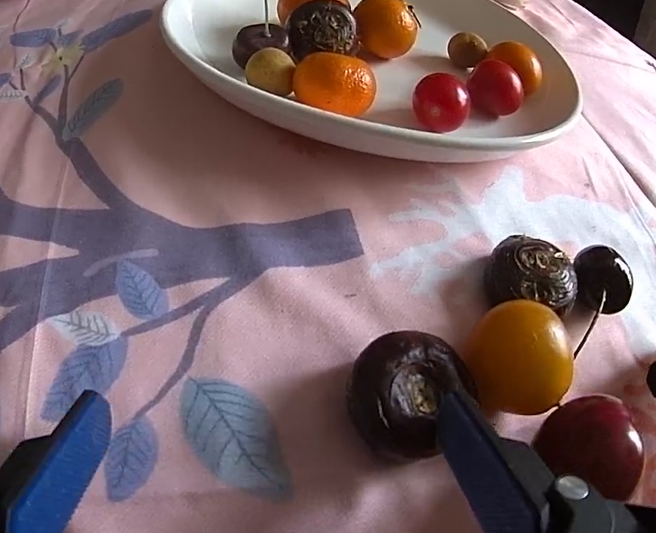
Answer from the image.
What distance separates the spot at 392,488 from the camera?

12.4 cm

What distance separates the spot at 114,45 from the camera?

23.9 cm

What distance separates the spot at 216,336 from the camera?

14.5 cm

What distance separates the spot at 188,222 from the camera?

17.0 cm

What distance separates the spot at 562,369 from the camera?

12.4 cm

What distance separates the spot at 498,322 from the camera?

13.3 cm

